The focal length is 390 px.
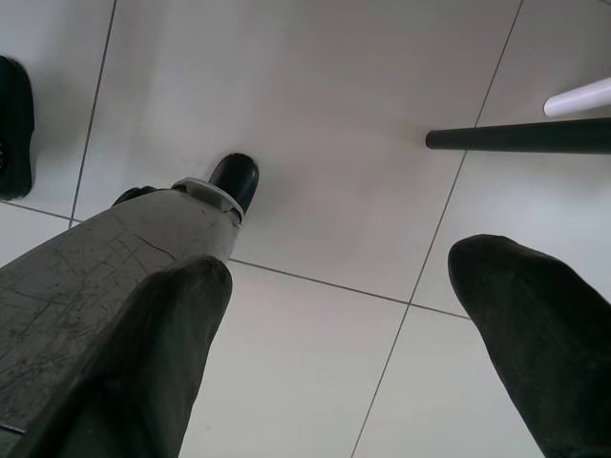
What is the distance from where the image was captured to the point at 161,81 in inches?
21.54

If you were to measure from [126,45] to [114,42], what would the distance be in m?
0.02

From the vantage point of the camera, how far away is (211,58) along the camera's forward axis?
1.795 feet

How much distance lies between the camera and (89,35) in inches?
20.82

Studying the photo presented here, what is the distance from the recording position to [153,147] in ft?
1.85

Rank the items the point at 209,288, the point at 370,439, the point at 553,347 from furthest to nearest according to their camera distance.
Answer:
the point at 370,439 → the point at 209,288 → the point at 553,347

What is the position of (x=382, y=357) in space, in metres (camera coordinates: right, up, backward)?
(0.142, -0.248, -0.716)

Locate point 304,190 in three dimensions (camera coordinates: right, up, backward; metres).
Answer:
(-0.002, 0.051, -0.601)

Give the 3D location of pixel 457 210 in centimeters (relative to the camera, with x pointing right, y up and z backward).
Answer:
(25.0, 2.1, -63.7)

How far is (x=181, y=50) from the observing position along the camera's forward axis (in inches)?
21.27

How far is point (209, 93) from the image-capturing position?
559 millimetres

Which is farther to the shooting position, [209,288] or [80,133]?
[80,133]

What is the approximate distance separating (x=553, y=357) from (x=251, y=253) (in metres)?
0.57

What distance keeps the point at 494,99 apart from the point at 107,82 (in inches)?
22.74

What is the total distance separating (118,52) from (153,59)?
4.7cm

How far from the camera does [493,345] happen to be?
0.09 meters

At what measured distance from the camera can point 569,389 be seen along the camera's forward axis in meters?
0.06

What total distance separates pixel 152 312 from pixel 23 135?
2.142 ft

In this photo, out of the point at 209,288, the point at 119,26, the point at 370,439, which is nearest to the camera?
the point at 209,288

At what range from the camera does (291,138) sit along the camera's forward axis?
0.58 meters

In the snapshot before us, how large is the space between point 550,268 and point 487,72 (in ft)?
2.05
